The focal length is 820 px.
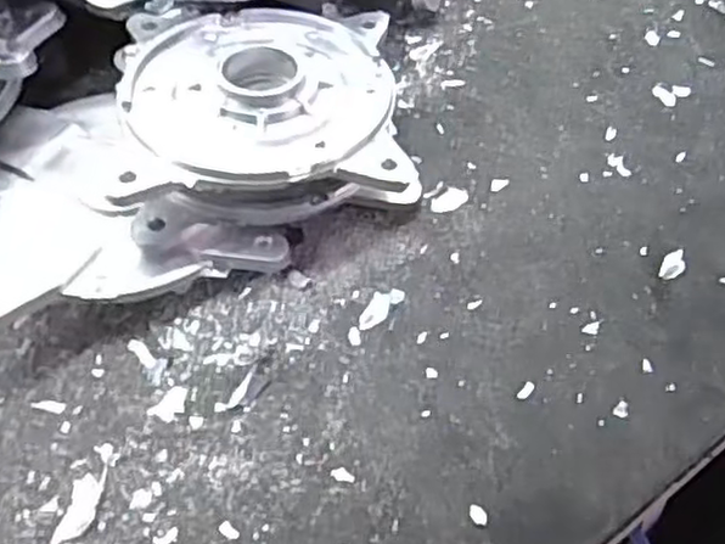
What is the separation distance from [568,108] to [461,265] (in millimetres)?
125

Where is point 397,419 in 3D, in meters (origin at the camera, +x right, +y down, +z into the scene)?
(0.018, 0.069, 0.397)

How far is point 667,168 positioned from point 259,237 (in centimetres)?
22.6

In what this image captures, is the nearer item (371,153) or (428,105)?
(371,153)

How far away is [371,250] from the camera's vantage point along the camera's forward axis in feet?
1.47

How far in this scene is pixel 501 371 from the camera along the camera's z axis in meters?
0.40

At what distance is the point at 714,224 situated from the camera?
41.5 cm

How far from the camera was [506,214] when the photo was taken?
1.461ft

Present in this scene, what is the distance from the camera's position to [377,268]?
0.44 meters

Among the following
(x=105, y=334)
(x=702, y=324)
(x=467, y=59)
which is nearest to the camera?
(x=702, y=324)

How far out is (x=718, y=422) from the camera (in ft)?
1.20

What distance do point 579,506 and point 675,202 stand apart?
17.4 cm

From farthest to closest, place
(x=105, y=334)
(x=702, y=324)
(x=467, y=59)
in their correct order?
(x=467, y=59)
(x=105, y=334)
(x=702, y=324)

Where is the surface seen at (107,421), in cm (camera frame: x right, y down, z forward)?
(-11.5, 6.9, 42.4)

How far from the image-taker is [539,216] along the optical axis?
44.1 cm

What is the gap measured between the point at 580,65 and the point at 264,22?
0.626 ft

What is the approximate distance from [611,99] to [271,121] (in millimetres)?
199

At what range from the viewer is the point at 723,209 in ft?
1.37

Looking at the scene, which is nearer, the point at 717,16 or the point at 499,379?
the point at 499,379

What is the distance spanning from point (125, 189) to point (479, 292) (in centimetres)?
17.6

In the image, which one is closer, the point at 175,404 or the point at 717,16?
the point at 175,404

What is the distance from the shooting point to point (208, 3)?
19.95 inches

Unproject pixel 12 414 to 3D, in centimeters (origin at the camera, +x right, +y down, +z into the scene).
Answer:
(-16.0, 6.6, 43.5)
